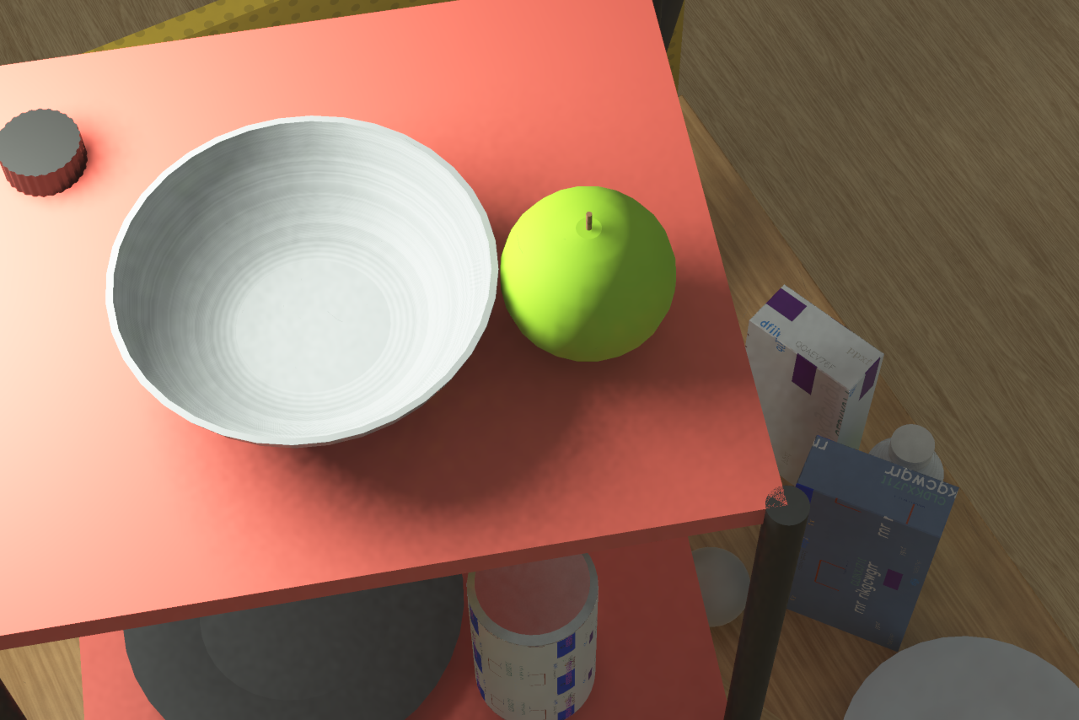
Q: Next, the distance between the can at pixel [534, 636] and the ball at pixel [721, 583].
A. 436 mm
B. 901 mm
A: A
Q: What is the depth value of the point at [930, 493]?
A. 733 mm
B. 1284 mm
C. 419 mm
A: B
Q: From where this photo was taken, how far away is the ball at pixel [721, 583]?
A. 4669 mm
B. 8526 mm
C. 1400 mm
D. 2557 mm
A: C
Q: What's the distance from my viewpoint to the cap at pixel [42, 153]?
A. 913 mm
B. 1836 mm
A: A
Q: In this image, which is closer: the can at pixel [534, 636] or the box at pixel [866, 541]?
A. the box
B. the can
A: B
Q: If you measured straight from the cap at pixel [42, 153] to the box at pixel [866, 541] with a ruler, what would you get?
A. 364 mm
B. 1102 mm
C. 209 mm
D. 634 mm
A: D
